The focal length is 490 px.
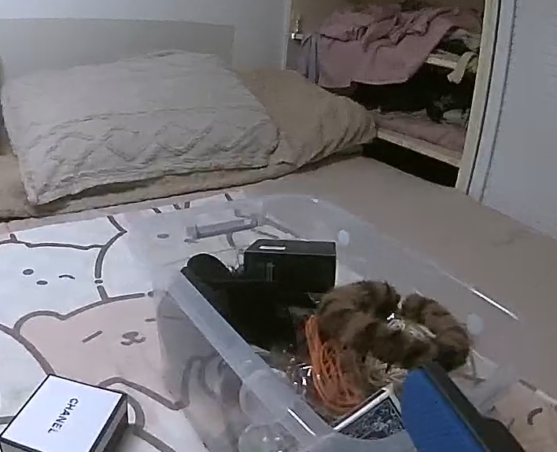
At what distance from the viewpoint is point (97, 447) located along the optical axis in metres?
0.397

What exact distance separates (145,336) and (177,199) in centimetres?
49.2

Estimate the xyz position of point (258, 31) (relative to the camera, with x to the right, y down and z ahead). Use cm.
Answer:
(-5.4, -69.7, 164.1)

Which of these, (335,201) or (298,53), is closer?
(335,201)

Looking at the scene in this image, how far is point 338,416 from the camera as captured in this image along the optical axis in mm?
355

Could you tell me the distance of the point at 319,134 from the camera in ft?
4.494

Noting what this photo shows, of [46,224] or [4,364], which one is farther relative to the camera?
[46,224]

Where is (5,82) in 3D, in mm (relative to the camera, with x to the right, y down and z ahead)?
(-752, -413, 1160)

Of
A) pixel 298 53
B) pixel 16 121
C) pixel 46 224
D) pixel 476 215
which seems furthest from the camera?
pixel 298 53

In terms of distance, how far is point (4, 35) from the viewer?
1.111 m

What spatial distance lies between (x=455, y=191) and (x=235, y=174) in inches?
24.18

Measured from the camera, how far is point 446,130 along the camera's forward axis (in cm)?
140.5

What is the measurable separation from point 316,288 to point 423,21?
3.669 feet

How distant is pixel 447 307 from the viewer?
481 millimetres

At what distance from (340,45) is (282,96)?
27.5 centimetres

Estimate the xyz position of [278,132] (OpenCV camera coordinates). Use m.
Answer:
(0.004, -0.255, 1.314)

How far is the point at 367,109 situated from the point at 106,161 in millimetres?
934

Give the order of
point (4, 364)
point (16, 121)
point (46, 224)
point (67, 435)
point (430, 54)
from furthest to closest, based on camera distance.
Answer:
point (430, 54), point (16, 121), point (46, 224), point (4, 364), point (67, 435)

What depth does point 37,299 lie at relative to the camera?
2.186 ft

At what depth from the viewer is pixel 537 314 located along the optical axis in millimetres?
779

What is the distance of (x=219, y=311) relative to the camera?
1.373ft

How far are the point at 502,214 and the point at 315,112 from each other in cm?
61.4

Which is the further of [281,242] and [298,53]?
[298,53]
